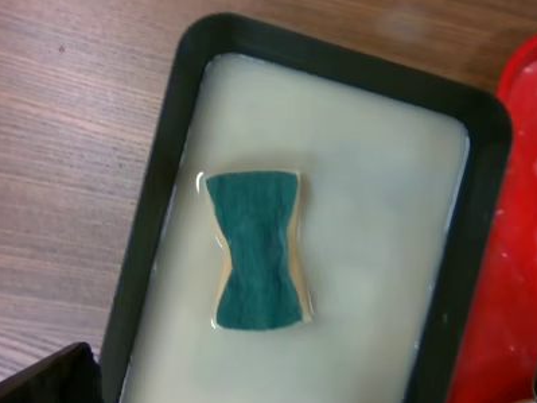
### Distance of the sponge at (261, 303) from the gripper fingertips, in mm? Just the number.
148

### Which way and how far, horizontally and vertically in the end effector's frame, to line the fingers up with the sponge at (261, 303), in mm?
30 to the left, then 78 down

